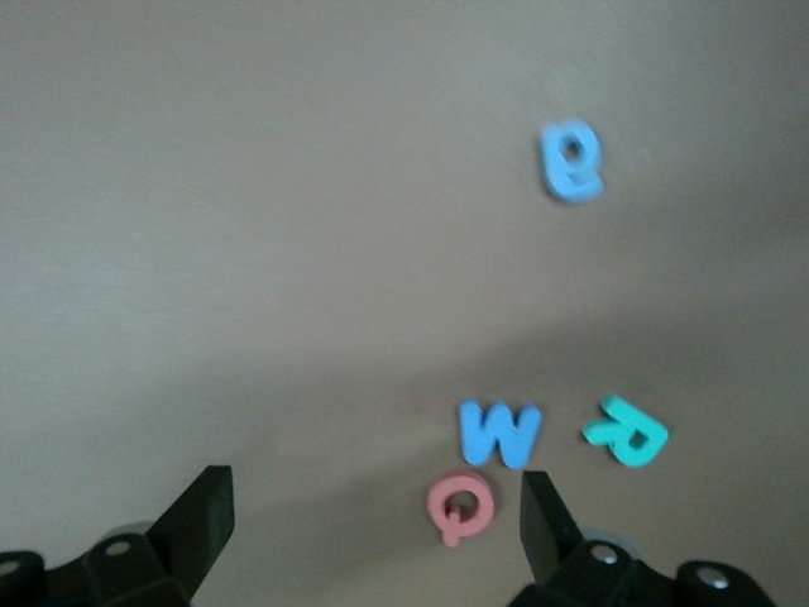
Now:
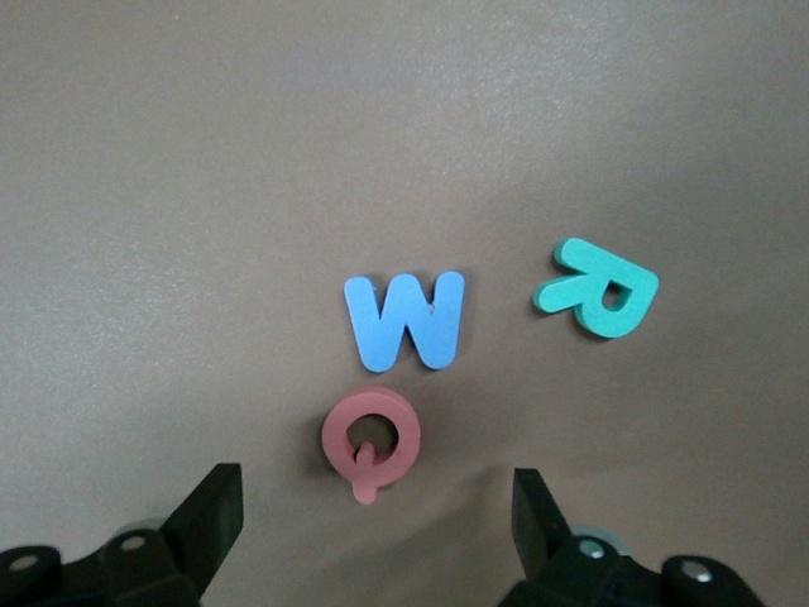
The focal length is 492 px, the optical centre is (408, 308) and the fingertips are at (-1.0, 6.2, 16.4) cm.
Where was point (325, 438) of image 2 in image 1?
[428, 500]
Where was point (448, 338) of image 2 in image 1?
[523, 449]
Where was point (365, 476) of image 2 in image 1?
[453, 529]
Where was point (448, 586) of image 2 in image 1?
out of view
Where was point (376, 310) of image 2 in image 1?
[478, 424]
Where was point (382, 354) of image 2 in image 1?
[478, 453]
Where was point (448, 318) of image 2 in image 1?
[525, 436]
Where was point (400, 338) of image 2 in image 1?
[491, 445]
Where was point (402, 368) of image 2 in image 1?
[490, 464]
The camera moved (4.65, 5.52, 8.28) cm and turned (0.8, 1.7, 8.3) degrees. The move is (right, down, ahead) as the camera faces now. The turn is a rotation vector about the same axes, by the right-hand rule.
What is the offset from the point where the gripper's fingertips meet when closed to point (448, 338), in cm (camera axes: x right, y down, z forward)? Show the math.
Same point in image 1: (523, 449)
Lens distortion: small
With the camera's turn undone = (523, 449) rotated by (-0.8, -1.7, -8.3) degrees = (528, 438)
Disparity in y = 438 - 338 = 100 px
Pixels from centre = 438 - 308 = 130 px
Depth = (focal length * move down - pixels from centre * move ahead) / disparity = (492 * 5.52 - 130 * 8.28) / 100 = (2715.84 - 1076.4) / 100 = 1639.44 / 100 = 16.4 cm
Right of the camera = (x - centre x) * depth / focal length = (448 - 408) * 16.4 / 492 = 1.3 cm
Down from the camera = (y - centre y) * depth / focal length = (338 - 308) * 16.4 / 492 = 1.0 cm
Offset = (right, down, depth) - fingertips = (1.3, 1.0, 16.4) - (-1.0, 6.2, 16.4) = (2.3, -5.2, 0.0) cm
Would closing now pinch that exact spot? no
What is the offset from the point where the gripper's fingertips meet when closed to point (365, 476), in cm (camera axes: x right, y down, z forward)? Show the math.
Same point in image 1: (453, 529)
Lens distortion: small
With the camera's turn undone = (453, 529) rotated by (-0.8, -1.7, -8.3) degrees = (471, 529)
Disparity in x = 471 - 365 = 106 px
Pixels from centre = 471 - 408 = 63 px
Depth = (focal length * move right - pixels from centre * move ahead) / disparity = (492 * 4.65 - 63 * 8.28) / 106 = (2287.8 - 521.64) / 106 = 1766.16 / 106 = 16.7 cm
Right of the camera = (x - centre x) * depth / focal length = (365 - 408) * 16.7 / 492 = -1.5 cm
Down from the camera = (y - centre y) * depth / focal length = (476 - 308) * 16.7 / 492 = 5.7 cm
Offset = (right, down, depth) - fingertips = (-1.5, 5.7, 16.7) - (-1.0, 6.2, 16.4) = (-0.5, -0.5, 0.3) cm
Would closing now pinch that exact spot? yes
